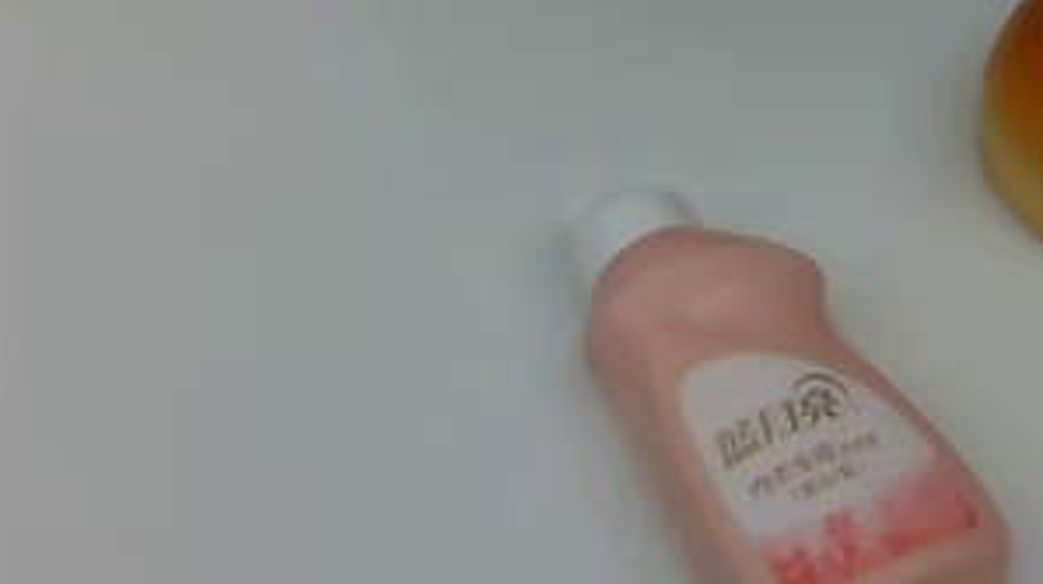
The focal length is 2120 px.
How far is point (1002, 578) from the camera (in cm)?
41.3
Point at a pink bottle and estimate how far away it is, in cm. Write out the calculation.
Location: (845, 540)
Opposite edges: (658, 478), (873, 367)
Size in the image = √((873 - 658)² + (478 - 367)²) = 242 px
True size ≈ 5.0 cm
Depth = focal length · true size / size in the image = 2120 · 5.0 / 242 = 43.8 cm
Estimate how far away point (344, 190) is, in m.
0.488
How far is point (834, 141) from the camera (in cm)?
49.9
